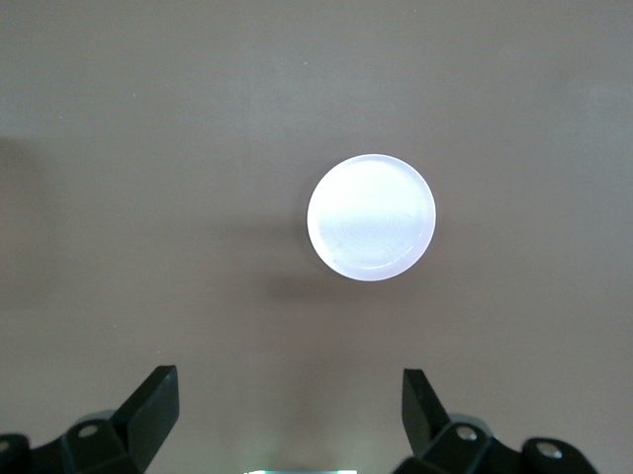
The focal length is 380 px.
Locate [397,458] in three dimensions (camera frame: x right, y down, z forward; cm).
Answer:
(13.5, 38.0, 65.4)

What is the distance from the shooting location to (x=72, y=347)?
0.603 meters

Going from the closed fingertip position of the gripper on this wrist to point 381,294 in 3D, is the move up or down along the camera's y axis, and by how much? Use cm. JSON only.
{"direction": "down", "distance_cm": 2.8}

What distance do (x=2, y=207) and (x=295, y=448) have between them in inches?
23.31

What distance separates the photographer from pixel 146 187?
553 mm

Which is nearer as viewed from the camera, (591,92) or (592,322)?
(591,92)

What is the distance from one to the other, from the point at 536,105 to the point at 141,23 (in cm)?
55.5

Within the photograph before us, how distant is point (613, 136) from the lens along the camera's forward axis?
1.798 ft

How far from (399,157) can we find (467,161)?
0.100m

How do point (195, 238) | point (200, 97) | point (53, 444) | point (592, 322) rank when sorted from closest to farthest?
point (53, 444), point (200, 97), point (195, 238), point (592, 322)

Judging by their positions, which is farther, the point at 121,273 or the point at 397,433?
the point at 397,433

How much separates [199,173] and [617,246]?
2.104 ft

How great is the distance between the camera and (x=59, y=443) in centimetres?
10.4

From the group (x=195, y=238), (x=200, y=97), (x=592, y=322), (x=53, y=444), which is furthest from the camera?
(x=592, y=322)

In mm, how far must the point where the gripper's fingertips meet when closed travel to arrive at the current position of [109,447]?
78

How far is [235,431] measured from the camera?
0.639 metres

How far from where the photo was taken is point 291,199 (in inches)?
22.07

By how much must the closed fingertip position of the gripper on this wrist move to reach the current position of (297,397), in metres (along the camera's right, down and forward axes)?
(-0.025, 0.202, 0.464)

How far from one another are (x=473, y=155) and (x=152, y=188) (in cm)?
46.6

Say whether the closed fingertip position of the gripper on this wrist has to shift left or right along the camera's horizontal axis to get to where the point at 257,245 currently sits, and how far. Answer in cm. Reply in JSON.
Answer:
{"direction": "left", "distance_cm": 8.1}

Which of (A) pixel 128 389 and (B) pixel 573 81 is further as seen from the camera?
(A) pixel 128 389

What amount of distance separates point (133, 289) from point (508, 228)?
1.902 ft

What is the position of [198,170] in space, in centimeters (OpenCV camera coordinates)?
(-17.3, -9.8, 54.9)

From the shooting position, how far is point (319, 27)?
20.14 inches

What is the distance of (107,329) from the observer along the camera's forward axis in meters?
0.598

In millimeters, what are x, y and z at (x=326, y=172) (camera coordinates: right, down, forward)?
(11, -96, 554)

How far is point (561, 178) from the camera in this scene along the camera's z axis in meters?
0.559
